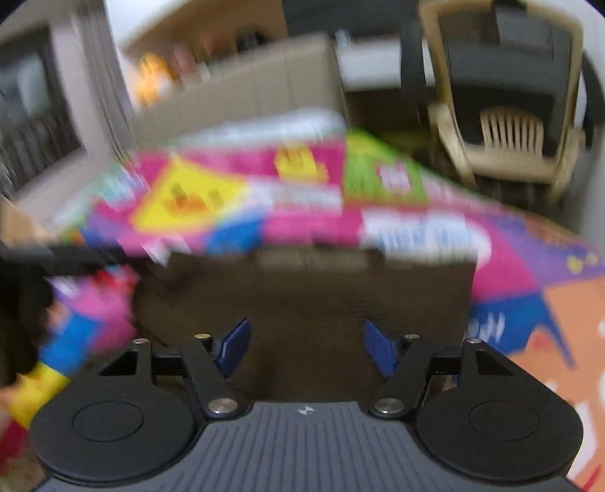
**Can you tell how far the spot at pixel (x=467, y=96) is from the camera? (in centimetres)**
59.4

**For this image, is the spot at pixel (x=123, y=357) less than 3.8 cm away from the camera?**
no

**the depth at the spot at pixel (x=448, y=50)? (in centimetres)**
52.8

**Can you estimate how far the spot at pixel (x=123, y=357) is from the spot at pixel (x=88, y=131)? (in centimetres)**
281.5

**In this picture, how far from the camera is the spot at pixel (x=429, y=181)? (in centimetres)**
62.5

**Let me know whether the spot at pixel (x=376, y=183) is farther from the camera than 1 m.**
no

